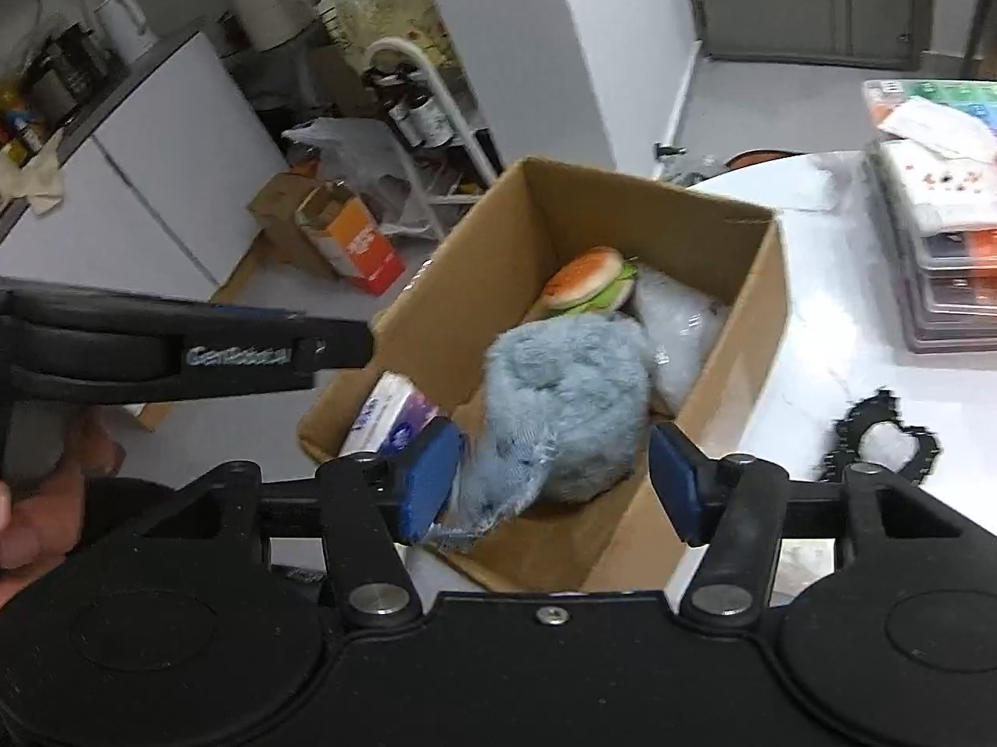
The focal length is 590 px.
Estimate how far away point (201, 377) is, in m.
0.11
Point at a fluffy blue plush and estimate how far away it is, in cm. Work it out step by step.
Position in the image: (568, 383)
Opposite edges: (485, 417), (633, 463)
Apparent span = √((633 - 485)² + (463 - 417)²) = 155 px
Physical span ≈ 7.4 cm
Distance = focal length · physical span / apparent span = 590 · 7.4 / 155 = 28.2 cm
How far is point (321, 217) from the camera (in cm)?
137.1
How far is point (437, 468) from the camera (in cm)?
11.2
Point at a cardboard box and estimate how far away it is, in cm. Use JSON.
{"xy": [277, 203], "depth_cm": 147.1}
